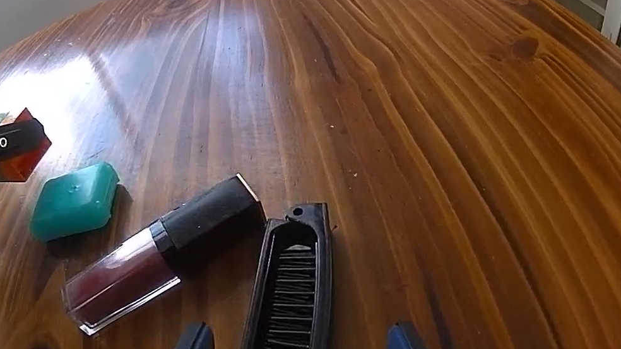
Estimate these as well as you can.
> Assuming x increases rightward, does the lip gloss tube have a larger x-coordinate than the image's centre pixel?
No
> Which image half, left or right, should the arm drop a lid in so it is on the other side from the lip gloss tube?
Right
